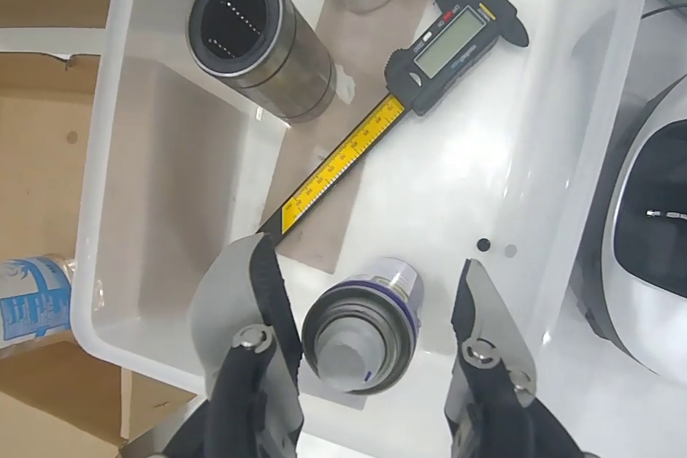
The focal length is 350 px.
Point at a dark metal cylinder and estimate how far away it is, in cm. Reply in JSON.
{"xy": [248, 35], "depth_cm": 15.7}
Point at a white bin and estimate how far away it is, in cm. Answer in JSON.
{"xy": [505, 161], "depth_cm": 20.1}
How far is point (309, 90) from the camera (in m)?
0.19
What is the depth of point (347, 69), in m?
0.21
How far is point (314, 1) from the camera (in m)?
0.21
